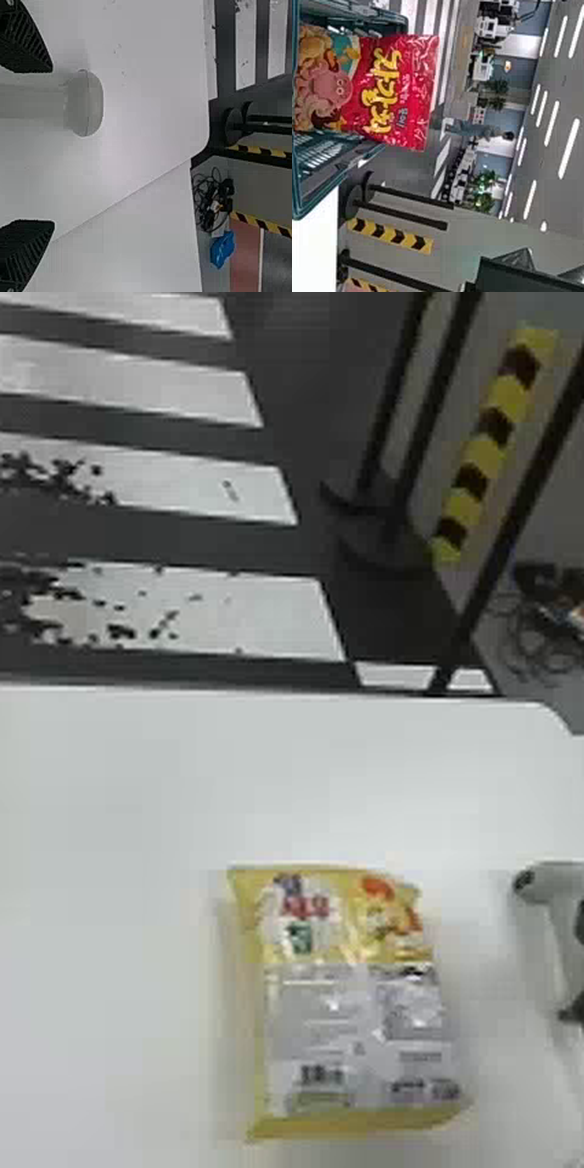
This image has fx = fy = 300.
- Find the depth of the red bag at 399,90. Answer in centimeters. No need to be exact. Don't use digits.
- forty-four centimetres
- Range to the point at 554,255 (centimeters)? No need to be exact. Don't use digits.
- two hundred seventy-seven centimetres
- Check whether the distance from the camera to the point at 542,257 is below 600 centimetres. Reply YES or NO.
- YES
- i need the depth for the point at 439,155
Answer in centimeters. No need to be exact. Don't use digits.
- seven hundred thirty-nine centimetres
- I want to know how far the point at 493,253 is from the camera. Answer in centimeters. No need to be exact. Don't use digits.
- two hundred sixty-four centimetres
